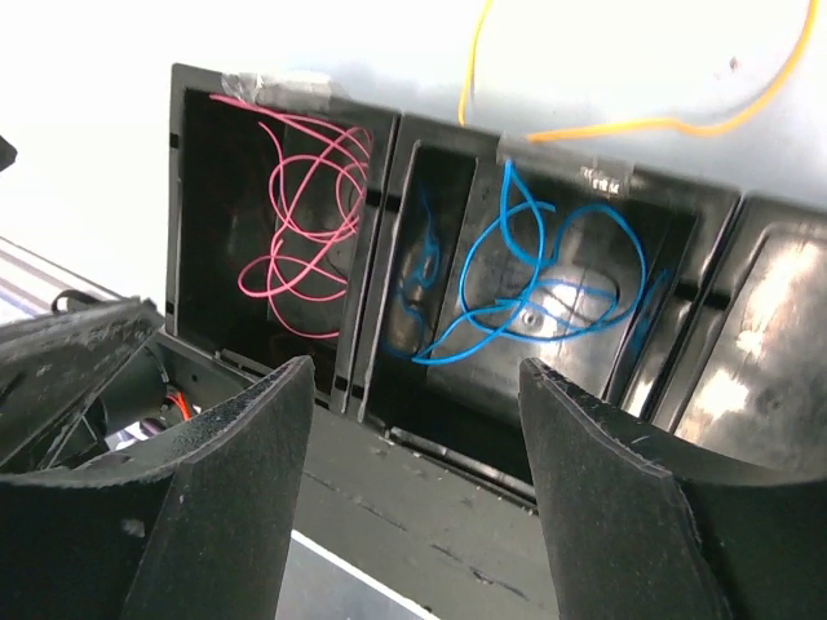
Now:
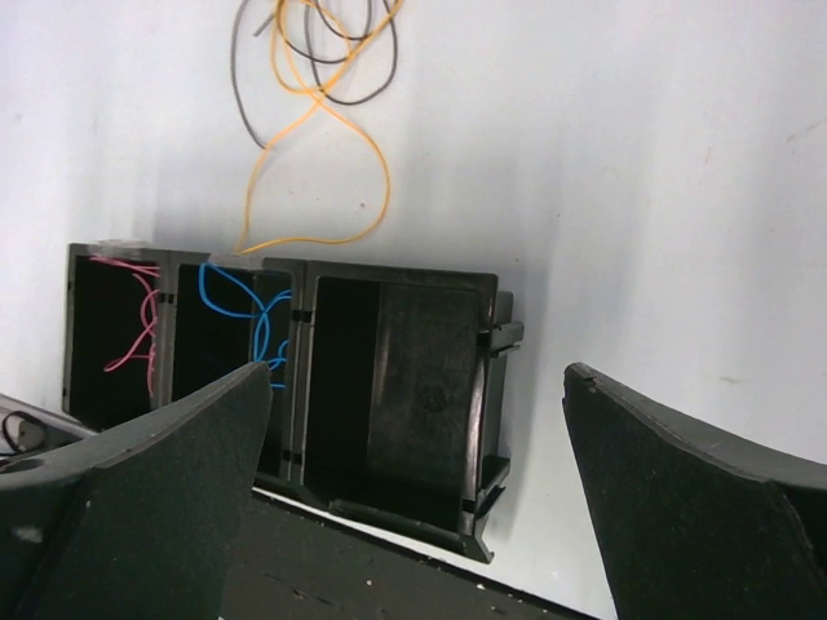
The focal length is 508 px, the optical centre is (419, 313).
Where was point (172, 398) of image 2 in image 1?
[373, 364]
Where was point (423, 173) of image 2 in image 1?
out of view
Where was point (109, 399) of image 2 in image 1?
[221, 314]
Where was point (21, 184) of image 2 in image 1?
out of view
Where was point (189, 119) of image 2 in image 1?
out of view
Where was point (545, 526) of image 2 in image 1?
out of view
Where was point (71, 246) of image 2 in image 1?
[178, 69]
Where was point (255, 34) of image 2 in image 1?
out of view
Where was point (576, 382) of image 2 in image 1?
on the gripper
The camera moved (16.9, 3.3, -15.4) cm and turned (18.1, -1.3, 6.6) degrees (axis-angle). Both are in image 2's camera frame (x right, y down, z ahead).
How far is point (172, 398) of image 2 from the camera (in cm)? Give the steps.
Match in image 1: (373, 364)
Lens distortion: small
With the camera's turn undone = (373, 364) rotated by (-18.1, 1.3, -6.6) degrees = (398, 542)
Disparity in x = 398 - 172 = 226 px
Pixels from centre = 398 - 419 = -21 px
Depth = (focal length · move right - pixels from centre · move ahead) / disparity = (508 · 16.9 - (-21) · (-15.4)) / 226 = (8585.2 - 323.4) / 226 = 8261.8 / 226 = 36.6 cm
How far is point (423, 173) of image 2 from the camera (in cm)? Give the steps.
Match in image 1: out of view, so can't triangulate
Estimated depth ≈ 36.1 cm
